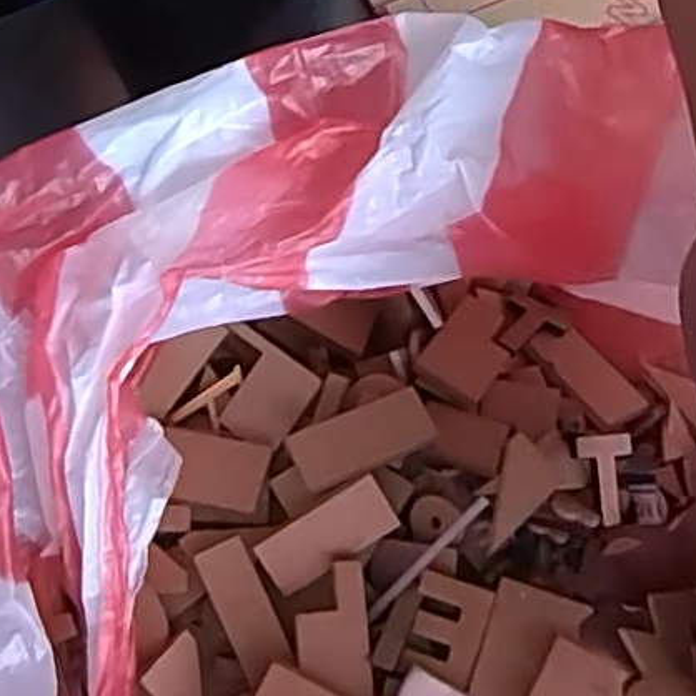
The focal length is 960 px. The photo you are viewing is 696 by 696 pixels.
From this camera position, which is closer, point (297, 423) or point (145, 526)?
point (145, 526)

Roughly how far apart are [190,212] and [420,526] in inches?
4.48

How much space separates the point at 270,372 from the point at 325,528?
0.164 ft

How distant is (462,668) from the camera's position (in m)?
0.264

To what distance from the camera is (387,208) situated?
9.01 inches

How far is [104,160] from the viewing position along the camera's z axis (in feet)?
0.777

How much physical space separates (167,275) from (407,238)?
0.064 m

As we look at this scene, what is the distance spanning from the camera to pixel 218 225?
0.752ft

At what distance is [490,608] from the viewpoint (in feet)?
0.874

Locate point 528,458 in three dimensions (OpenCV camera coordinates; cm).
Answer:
(5.1, 3.1, 27.3)

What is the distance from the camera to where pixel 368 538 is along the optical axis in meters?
0.272

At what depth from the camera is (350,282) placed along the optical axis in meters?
0.239

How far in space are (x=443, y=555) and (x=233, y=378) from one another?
0.082m

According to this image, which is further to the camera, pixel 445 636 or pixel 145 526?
pixel 445 636

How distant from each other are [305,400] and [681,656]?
122 millimetres

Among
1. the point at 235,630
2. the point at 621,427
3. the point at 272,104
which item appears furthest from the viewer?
the point at 621,427

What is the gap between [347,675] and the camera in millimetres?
261

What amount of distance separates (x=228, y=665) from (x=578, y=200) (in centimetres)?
16.1

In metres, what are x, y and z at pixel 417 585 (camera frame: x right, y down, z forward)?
(0.019, 0.067, 0.271)

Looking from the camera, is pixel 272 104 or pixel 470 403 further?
pixel 470 403

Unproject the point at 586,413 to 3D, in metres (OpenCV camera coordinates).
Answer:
(0.072, 0.020, 0.292)

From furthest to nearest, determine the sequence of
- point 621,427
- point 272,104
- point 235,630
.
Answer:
point 621,427 → point 235,630 → point 272,104

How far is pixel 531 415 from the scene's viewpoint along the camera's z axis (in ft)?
0.940
